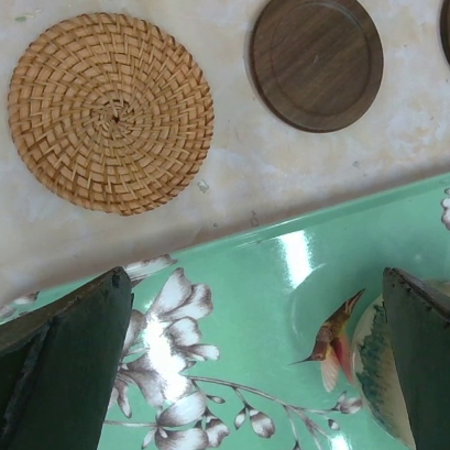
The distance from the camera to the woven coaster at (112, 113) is 233 millimeters.
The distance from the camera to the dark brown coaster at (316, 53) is 264 millimeters.
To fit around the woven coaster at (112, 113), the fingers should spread 106 millimeters.
